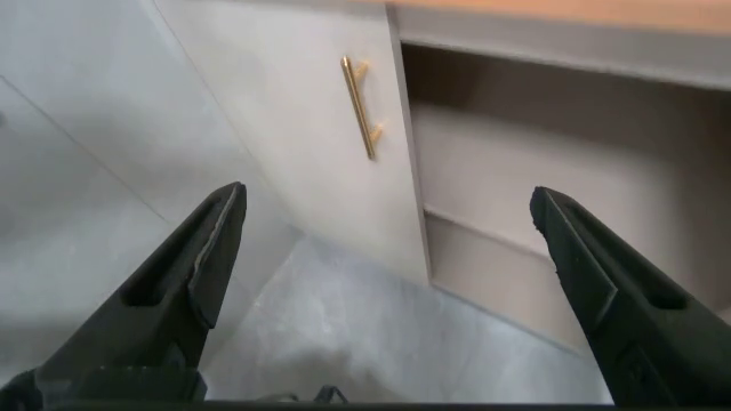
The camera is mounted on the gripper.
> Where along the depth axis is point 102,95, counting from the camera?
0.543 metres
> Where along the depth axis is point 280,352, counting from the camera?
0.932 metres
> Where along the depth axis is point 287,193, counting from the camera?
0.854 metres
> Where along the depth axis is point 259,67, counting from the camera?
0.493 metres
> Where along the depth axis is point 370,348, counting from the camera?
0.894 metres
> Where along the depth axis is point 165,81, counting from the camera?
0.606 metres
